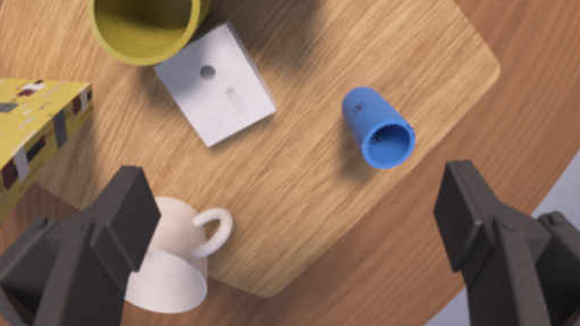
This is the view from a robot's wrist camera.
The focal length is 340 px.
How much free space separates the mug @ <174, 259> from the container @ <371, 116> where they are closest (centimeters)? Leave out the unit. 11.4
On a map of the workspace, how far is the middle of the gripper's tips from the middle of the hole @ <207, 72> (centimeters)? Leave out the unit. 4.2
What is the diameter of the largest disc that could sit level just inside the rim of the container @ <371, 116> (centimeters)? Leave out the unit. 3.0
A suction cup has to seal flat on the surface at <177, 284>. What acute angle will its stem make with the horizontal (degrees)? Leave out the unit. 5
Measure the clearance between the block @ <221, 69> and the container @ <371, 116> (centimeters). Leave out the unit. 5.3
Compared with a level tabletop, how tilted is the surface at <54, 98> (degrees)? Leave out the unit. 90
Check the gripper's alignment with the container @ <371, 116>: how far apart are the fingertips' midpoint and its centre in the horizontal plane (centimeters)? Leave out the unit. 8.6
